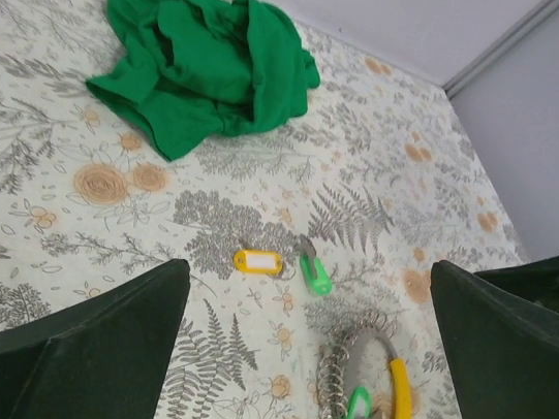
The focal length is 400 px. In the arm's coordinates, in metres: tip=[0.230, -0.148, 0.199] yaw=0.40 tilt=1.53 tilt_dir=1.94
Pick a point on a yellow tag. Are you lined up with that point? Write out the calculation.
Yellow tag: at (249, 260)
Spot straight below the gripper: (150, 380)
Error right in the image: about 0.060 m
Error up in the image: about 0.114 m
Image right, in the arm's axes = (cos(yaw), sin(yaw)) = (cos(0.40), sin(0.40)) = (0.921, 0.389)
Image up, in the arm's axes = (-sin(yaw), cos(yaw)) = (-0.389, 0.921)
Move = error right * image right + error up * image up = 0.060 * (0.921, 0.389) + 0.114 * (-0.389, 0.921) = (0.011, 0.128) m
New position = tip + move = (0.230, -0.148) + (0.011, 0.128) = (0.241, -0.020) m
Distance to move = sqrt(0.011^2 + 0.128^2) = 0.128 m
Lined up (within 0.02 m)? 0.128 >= 0.02, so no
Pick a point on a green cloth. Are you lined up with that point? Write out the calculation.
Green cloth: at (210, 66)
Spot straight below the gripper: (150, 380)
Error right in the image: about -0.028 m (measured in the arm's xy plane; from this camera angle, the point appears right of the landing spot)
Error up in the image: about 0.272 m
Image right, in the arm's axes = (cos(yaw), sin(yaw)) = (cos(0.40), sin(0.40)) = (0.921, 0.389)
Image up, in the arm's axes = (-sin(yaw), cos(yaw)) = (-0.389, 0.921)
Move = error right * image right + error up * image up = -0.028 * (0.921, 0.389) + 0.272 * (-0.389, 0.921) = (-0.132, 0.240) m
New position = tip + move = (0.230, -0.148) + (-0.132, 0.240) = (0.098, 0.092) m
Distance to move = sqrt((-0.132)^2 + 0.240^2) = 0.274 m
Lined up (within 0.02 m)? 0.274 >= 0.02, so no
